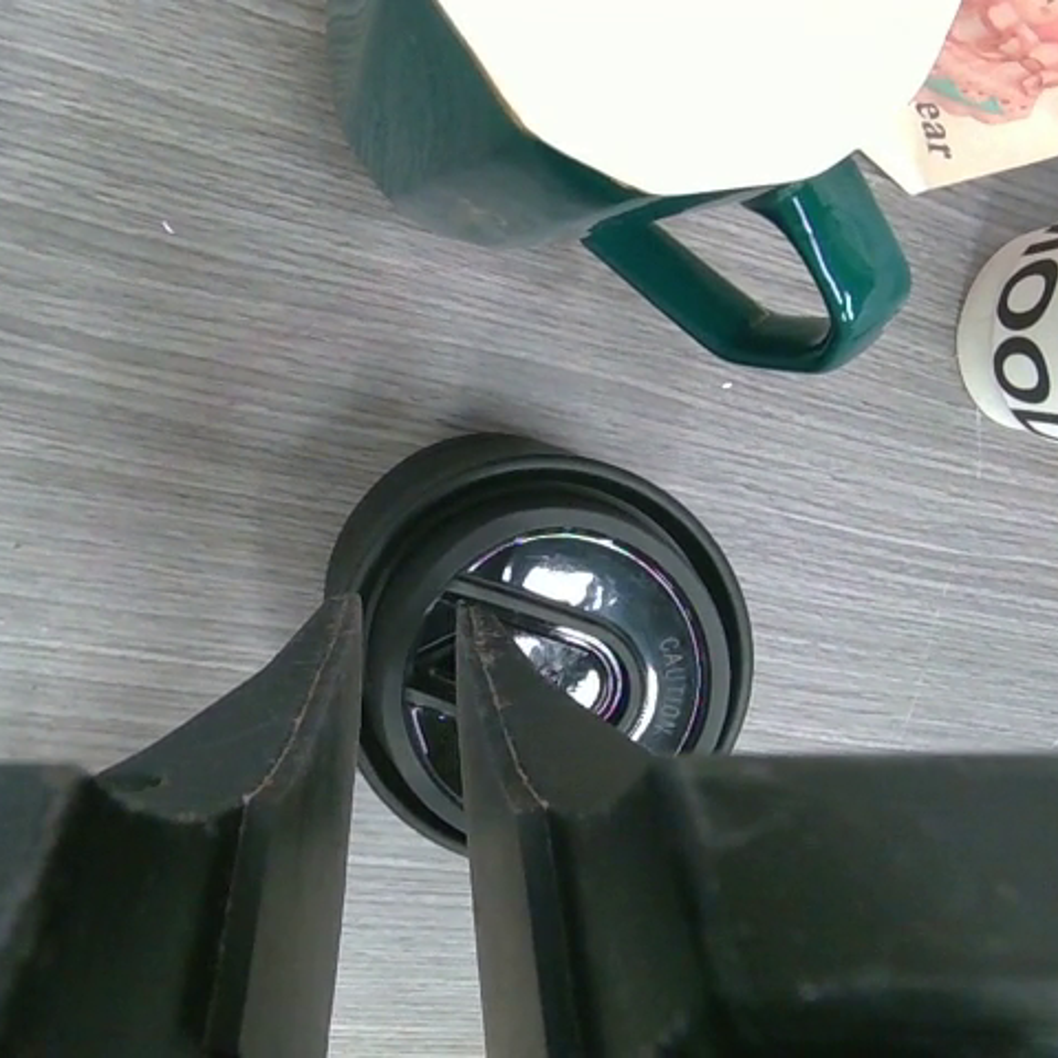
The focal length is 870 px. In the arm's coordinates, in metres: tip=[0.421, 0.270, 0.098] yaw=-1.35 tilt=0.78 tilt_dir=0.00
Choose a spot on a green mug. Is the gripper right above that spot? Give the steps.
Green mug: pixel (439, 133)
Going straight down, the gripper lands at: (399, 626)
Error right in the picture: about 0.004 m
Error up in the picture: about 0.080 m
Picture right, in the arm's axes = (cos(yaw), sin(yaw)) = (cos(-1.35), sin(-1.35)) = (0.219, -0.976)
Picture up, in the arm's axes = (-sin(yaw), cos(yaw)) = (0.976, 0.219)
Move = error right * picture right + error up * picture up = 0.004 * (0.219, -0.976) + 0.080 * (0.976, 0.219) = (0.079, 0.014) m
Goal = tip + move = (0.421, 0.270) + (0.079, 0.014) = (0.500, 0.284) m
Length of the move = sqrt(0.079^2 + 0.014^2) = 0.080 m
Lined up (within 0.02 m)? 0.080 >= 0.02, so no
